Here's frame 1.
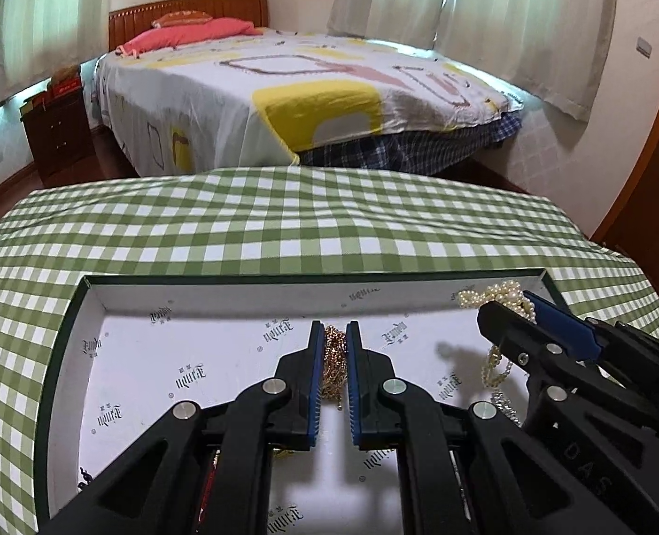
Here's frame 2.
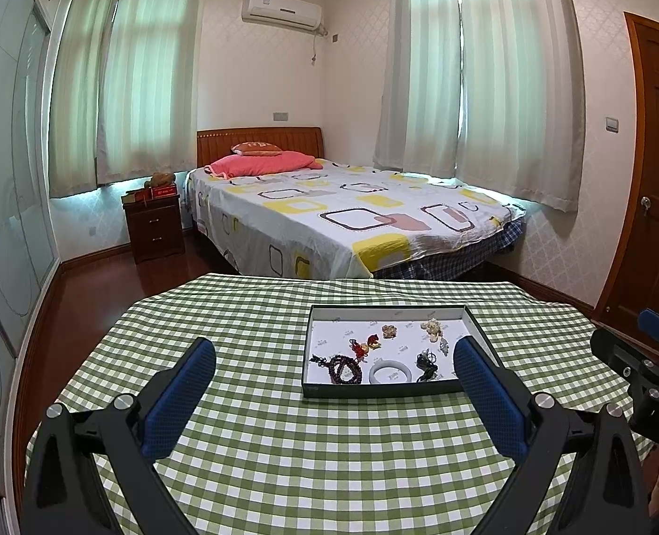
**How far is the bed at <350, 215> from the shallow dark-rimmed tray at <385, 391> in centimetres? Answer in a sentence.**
distance from the bed at <350, 215> to the shallow dark-rimmed tray at <385, 391> is roughly 76.8 centimetres

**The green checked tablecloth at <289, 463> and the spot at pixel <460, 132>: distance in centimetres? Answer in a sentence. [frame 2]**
The Euclidean distance from the green checked tablecloth at <289, 463> to the spot at pixel <460, 132> measures 214.4 centimetres.

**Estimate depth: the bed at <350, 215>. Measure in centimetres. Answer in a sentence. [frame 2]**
The bed at <350, 215> has a depth from the camera of 106.4 centimetres.

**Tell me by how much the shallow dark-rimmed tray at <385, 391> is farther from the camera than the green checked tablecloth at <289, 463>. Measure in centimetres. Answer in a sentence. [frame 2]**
From the camera, the shallow dark-rimmed tray at <385, 391> is more distant than the green checked tablecloth at <289, 463> by 9.3 centimetres.

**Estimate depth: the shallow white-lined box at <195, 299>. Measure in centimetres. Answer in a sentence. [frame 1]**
The z-distance from the camera to the shallow white-lined box at <195, 299> is 15.7 centimetres.

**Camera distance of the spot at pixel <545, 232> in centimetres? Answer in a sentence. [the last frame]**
The estimated depth of the spot at pixel <545, 232> from the camera is 148.2 centimetres.

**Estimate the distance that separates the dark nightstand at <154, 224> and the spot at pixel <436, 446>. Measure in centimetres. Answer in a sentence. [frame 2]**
As the crow flies, the dark nightstand at <154, 224> to the spot at pixel <436, 446> is 226.3 centimetres.

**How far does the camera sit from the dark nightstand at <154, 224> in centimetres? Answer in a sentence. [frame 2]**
The z-distance from the camera to the dark nightstand at <154, 224> is 192.1 centimetres.

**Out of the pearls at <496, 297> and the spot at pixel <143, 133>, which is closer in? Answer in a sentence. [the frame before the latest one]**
Between the spot at pixel <143, 133> and the pearls at <496, 297>, the nearer to the camera turns out to be the pearls at <496, 297>.

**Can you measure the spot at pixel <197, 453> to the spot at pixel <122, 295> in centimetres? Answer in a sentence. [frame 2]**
Measured in 3D, the distance from the spot at pixel <197, 453> to the spot at pixel <122, 295> is 170.0 centimetres.

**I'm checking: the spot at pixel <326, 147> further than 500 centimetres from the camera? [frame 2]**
Nope

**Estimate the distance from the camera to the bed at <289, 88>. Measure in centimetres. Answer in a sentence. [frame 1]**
The bed at <289, 88> sits 31.6 centimetres from the camera.

